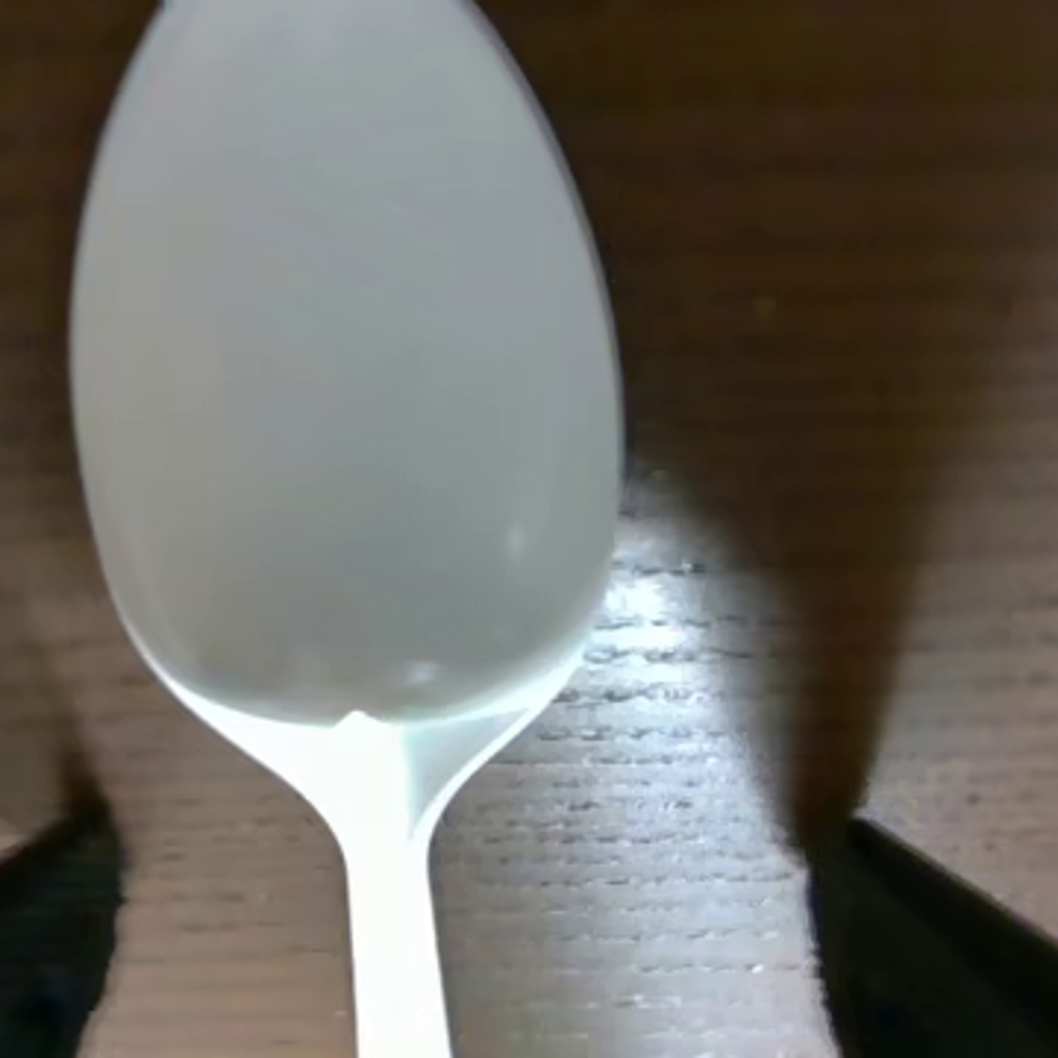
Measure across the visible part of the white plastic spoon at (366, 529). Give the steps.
Physical size ≈ 3.7 cm
Edge pixels: (95, 529), (612, 529)
Apparent size = 612 − 95 = 517 px
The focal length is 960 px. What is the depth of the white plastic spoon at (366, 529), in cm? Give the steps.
Depth = focal length × physical size / apparent size = 960 × 3.7 / 517 = 6.9 cm
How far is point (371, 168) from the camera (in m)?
0.06
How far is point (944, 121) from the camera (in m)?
0.06
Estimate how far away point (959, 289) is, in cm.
6.2
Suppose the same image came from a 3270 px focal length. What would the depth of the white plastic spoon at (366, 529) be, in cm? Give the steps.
Depth = focal length × physical size / apparent size = 3270 × 3.7 / 517 = 23.4 cm
